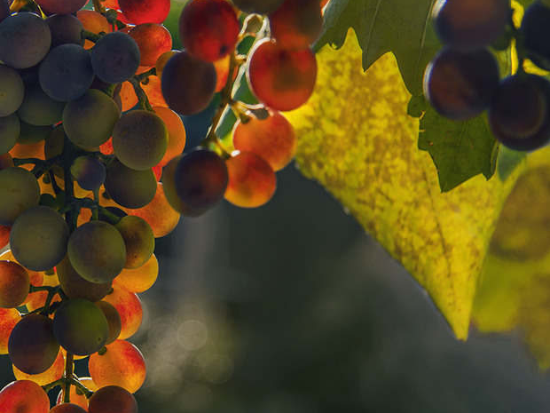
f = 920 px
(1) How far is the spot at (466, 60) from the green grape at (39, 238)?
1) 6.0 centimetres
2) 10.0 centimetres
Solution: 2
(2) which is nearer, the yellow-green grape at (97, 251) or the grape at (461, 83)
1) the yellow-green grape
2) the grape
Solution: 2
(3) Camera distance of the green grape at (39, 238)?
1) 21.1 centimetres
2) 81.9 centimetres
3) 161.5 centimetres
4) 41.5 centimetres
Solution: 1
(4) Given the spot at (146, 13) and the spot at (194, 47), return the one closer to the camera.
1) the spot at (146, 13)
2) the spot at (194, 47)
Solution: 2
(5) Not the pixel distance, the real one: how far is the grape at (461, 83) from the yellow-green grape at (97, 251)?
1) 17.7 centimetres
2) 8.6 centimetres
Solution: 2
